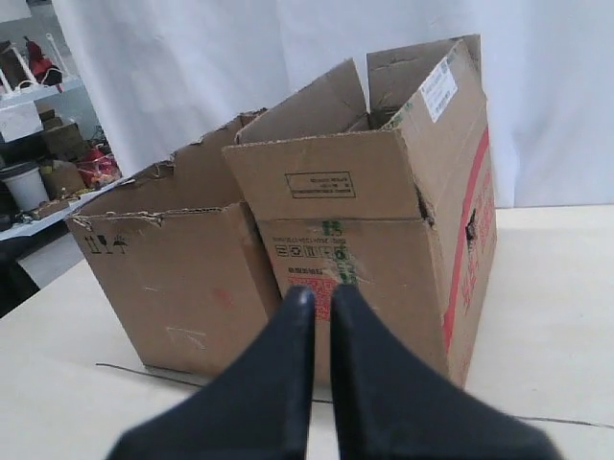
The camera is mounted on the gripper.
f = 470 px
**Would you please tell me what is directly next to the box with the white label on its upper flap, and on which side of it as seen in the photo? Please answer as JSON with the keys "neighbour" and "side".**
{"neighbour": "another open cardboard box", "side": "left"}

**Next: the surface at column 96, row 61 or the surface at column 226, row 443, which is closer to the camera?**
surface at column 226, row 443

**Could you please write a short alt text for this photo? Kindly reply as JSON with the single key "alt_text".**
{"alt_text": "Two open brown cardboard boxes side by side on a pale surface, with a white backdrop behind them and cluttered shelves at the left."}

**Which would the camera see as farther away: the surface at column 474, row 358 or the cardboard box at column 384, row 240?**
surface at column 474, row 358

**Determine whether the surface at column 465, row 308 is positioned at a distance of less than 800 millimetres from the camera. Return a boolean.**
True

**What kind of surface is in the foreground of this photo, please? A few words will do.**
A plain, pale, flat surface

